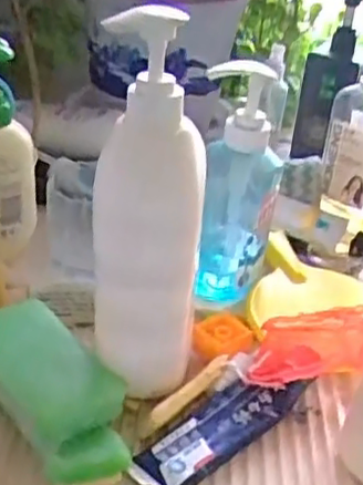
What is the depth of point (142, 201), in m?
0.44
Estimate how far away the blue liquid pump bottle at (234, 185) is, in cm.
58.9
